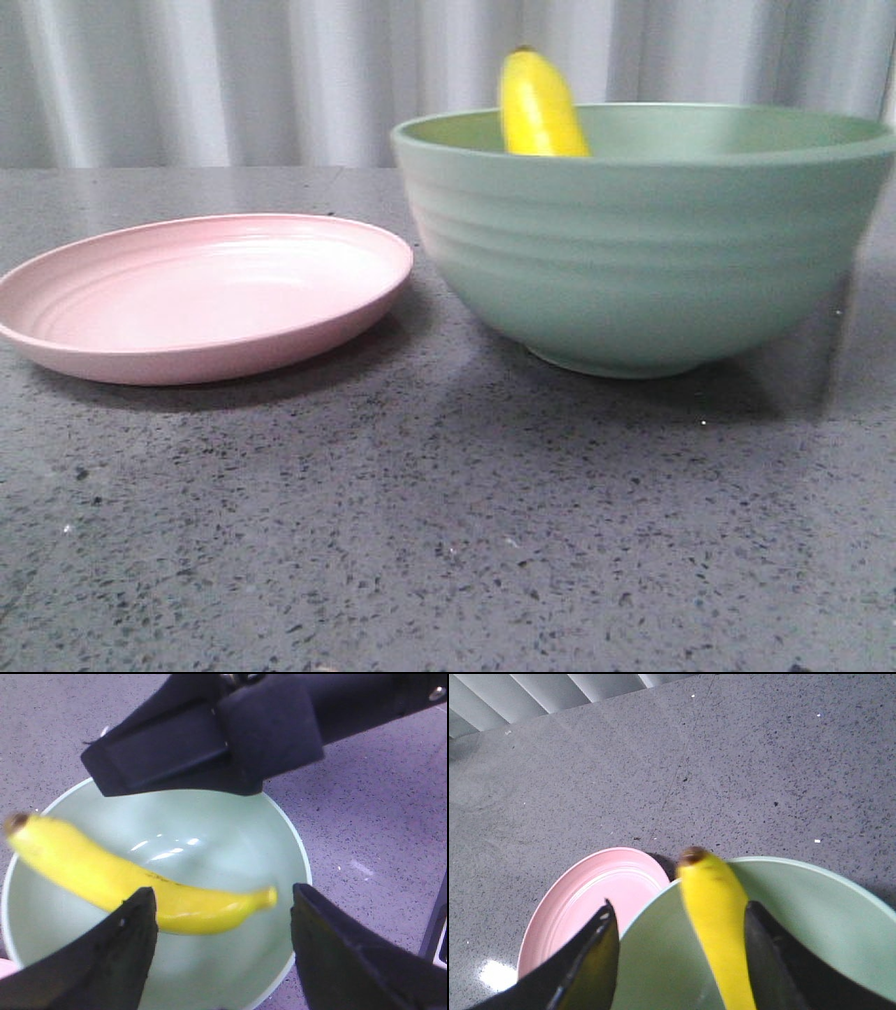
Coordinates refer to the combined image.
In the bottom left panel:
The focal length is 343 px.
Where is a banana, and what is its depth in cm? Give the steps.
Location: (105, 873)
Endpoints: (8, 842), (247, 917)
Span in pixels = sqrt((247 - 8)^2 + (917 - 842)^2) = 250 px
Real span: about 15.7 cm
Distance from the camera = focal length * real span / span in pixels = 343 * 15.7 / 250 = 21.5 cm
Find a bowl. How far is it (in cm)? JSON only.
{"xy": [210, 828], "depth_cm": 31.6}
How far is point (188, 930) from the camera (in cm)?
22.2
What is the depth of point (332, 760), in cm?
44.5
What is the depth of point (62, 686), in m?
0.45
